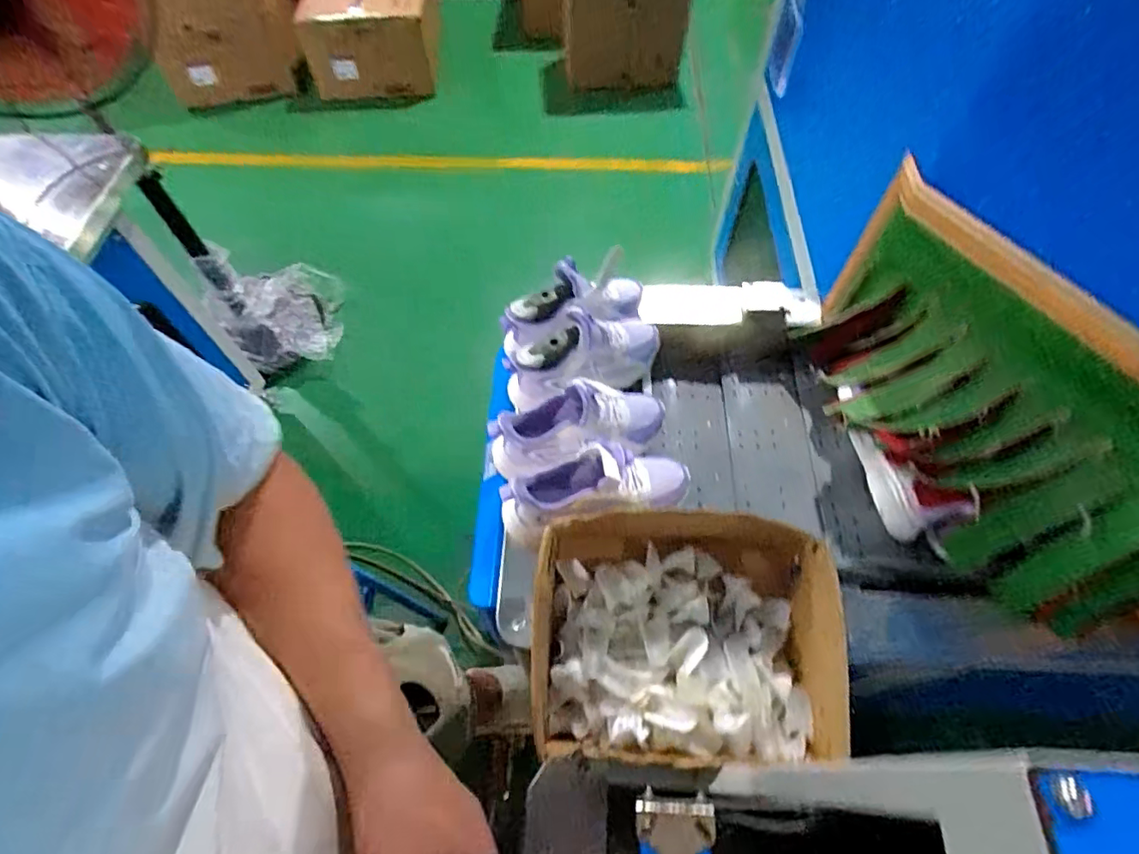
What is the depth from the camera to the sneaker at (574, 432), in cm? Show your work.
Opposite edges: (490, 446), (664, 407)
Physical span across the view ≈ 23.6 cm
Span in the image = √((664 - 490)² + (446 - 407)²) = 178 px
Focal length ≈ 570 px
Depth = focal length · physical span / span in the image = 570 · 23.6 / 178 = 75.6 cm
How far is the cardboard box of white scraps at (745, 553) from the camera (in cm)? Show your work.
Opposite edges: (530, 638), (847, 638)
Physical span across the view ≈ 35.1 cm
Span in the image = 847 - 530 = 317 px
Depth = focal length · physical span / span in the image = 570 · 35.1 / 317 = 63.1 cm
